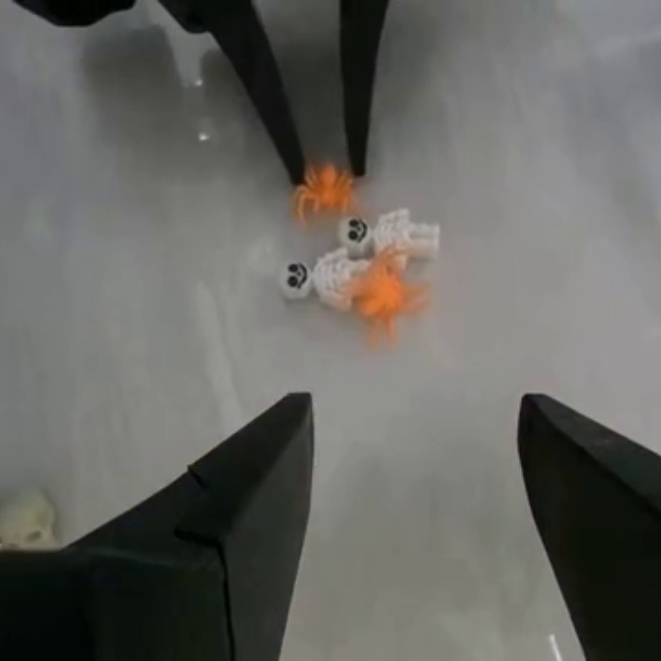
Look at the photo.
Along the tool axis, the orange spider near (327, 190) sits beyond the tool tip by 5 inches.
